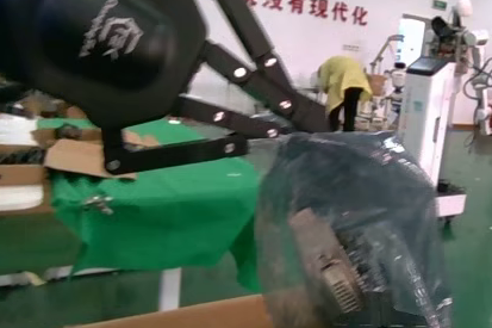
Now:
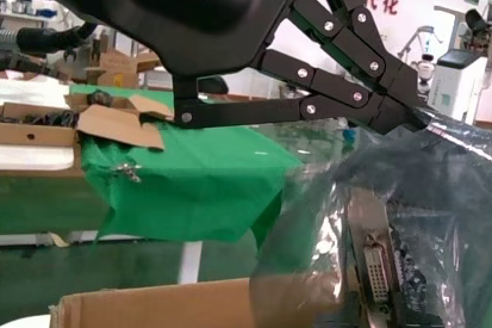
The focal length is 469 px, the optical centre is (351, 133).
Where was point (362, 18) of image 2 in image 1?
[271, 62]
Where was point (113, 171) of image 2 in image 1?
[84, 205]
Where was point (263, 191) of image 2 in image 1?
[238, 212]
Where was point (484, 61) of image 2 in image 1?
[452, 66]
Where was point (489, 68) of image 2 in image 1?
[457, 73]
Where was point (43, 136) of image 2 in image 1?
[10, 175]
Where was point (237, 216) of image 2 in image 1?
[214, 239]
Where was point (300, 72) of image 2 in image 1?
[217, 115]
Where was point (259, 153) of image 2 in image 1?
[231, 175]
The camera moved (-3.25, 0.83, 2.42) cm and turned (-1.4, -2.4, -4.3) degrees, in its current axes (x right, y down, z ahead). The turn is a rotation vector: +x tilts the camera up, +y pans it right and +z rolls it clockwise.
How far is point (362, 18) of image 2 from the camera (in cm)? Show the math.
In image 1: (271, 62)
Lens distortion: small
Without the rotation = (271, 62) rotated by (1.4, 2.4, 4.3) degrees = (297, 46)
Disparity in x = 297 - 362 = -65 px
Pixels from centre = 297 - 351 = -54 px
Depth = (focal length * move right - pixels from centre * move ahead) / disparity = (469 * (-3.25) - (-54) * 2.42) / (-65) = (-1524.25 - (-130.68)) / (-65) = -1393.57 / (-65) = 21.4 cm
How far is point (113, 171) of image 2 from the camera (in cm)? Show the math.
In image 1: (84, 205)
Lens distortion: small
Without the rotation = (84, 205) rotated by (1.4, 2.4, 4.3) degrees = (106, 173)
Disparity in x = 106 - 113 = -7 px, too small to triangulate
Depth by eye ~ 113.2 cm
